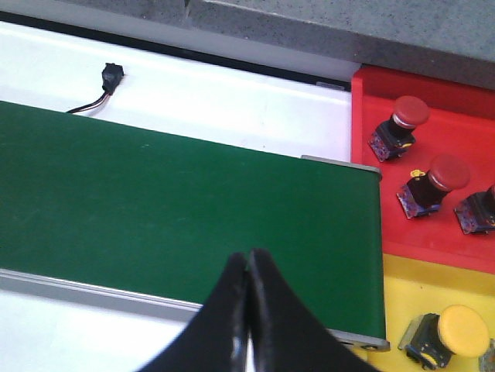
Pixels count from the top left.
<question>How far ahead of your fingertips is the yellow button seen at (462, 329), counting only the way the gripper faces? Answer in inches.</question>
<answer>5.1in</answer>
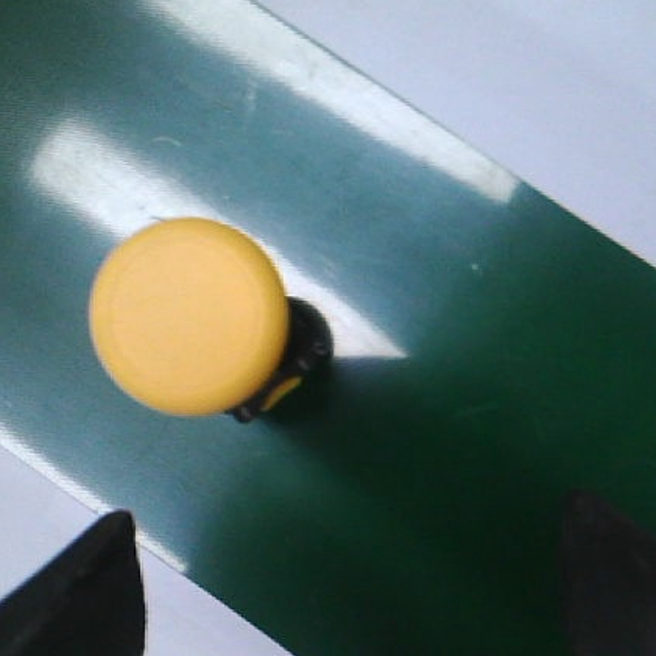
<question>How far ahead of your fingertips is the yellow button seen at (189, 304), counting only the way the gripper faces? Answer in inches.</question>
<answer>0.7in</answer>
